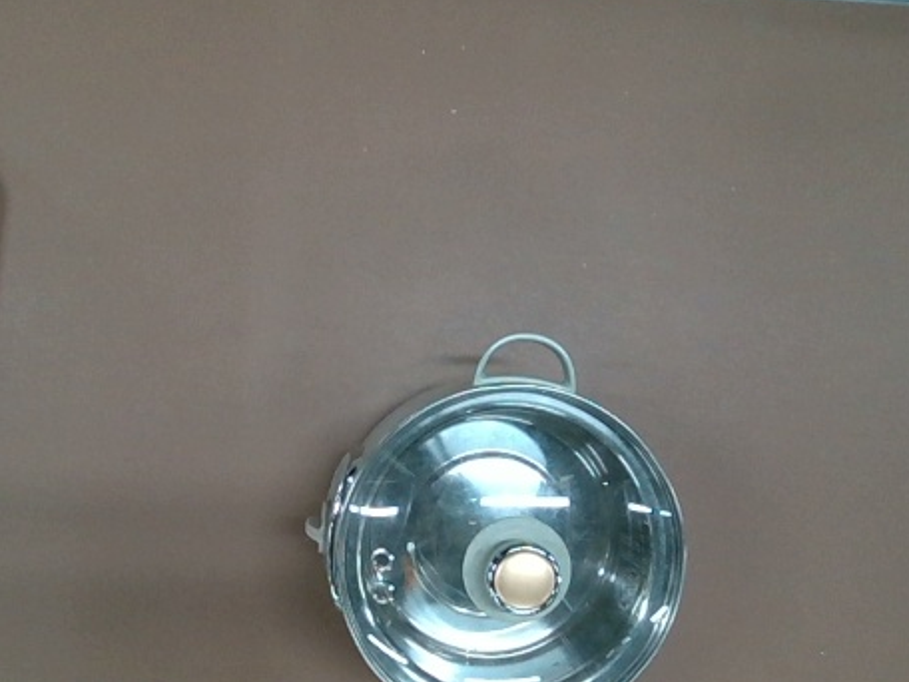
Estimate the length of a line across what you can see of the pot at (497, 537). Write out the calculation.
Actual span ≈ 24.8 cm
Edge pixels: (363, 654), (649, 450)
Apparent span = √((649 - 363)² + (654 - 450)²) = 351 px
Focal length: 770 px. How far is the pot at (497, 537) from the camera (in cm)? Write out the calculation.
Distance from the camera = focal length × actual span / apparent span = 770 × 24.8 / 351 = 54.4 cm
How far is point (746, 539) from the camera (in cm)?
66.9
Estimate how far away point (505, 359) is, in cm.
65.3
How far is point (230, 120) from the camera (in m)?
0.634
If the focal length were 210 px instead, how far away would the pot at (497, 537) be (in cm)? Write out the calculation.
Distance from the camera = focal length × actual span / apparent span = 210 × 24.8 / 351 = 14.8 cm
